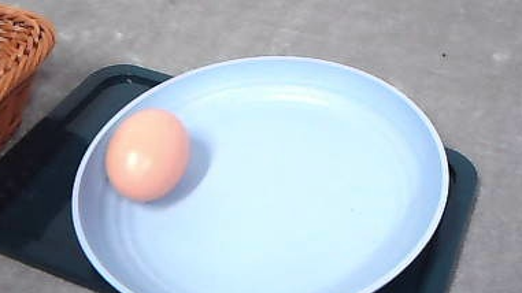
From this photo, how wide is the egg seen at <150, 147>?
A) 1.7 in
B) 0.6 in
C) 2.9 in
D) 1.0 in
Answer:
A
